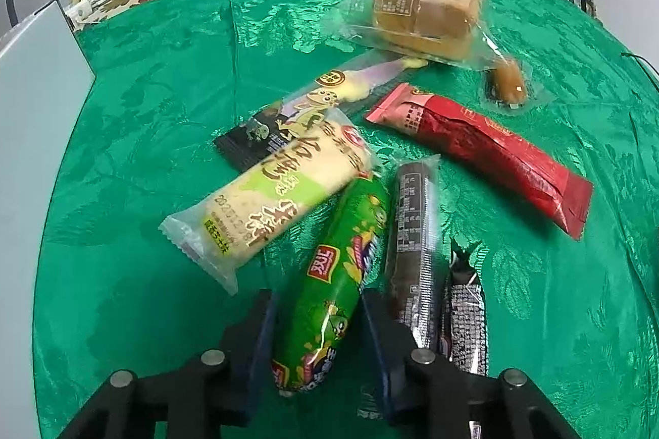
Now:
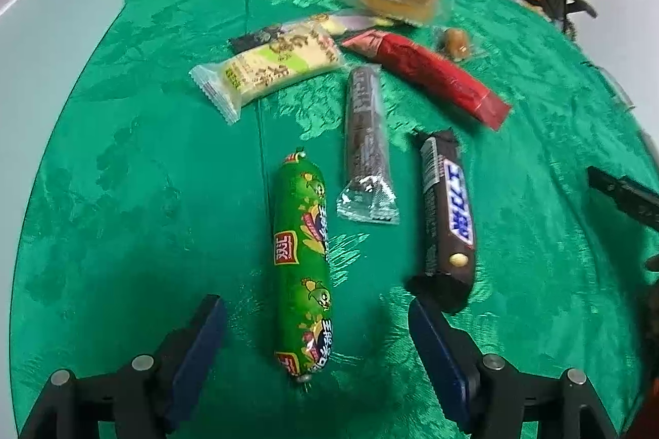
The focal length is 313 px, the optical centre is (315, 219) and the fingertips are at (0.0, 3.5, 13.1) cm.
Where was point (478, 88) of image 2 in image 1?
[556, 176]
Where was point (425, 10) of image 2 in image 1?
[467, 43]
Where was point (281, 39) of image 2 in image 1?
[280, 146]
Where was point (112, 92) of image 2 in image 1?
[86, 233]
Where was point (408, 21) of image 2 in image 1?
[448, 62]
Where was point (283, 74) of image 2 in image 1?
[287, 216]
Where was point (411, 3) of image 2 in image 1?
[452, 40]
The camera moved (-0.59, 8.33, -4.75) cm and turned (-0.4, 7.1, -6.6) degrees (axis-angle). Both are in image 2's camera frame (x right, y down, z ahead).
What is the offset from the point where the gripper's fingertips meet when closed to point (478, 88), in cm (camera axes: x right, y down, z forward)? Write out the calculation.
Match in image 1: (556, 176)
Lens distortion: too large to triangulate
Depth by eye ≈ 18.7 cm
Right of the camera ≈ 11.6 cm
Down from the camera ≈ -9.3 cm
Offset = (right, down, depth) − fingertips = (11.6, -9.3, 18.7) − (0.0, 3.5, 13.1) = (11.6, -12.8, 5.6) cm
Would the fingertips close on that exact spot? no
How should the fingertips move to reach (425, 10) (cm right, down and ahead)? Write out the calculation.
Match in image 1: (467, 43)
Lens distortion: too large to triangulate
Depth by eye ≈ 22.8 cm
Right of the camera ≈ 10.1 cm
Down from the camera ≈ -19.2 cm
Offset = (right, down, depth) − fingertips = (10.1, -19.2, 22.8) − (0.0, 3.5, 13.1) = (10.1, -22.7, 9.7) cm
Would the fingertips close on that exact spot? no
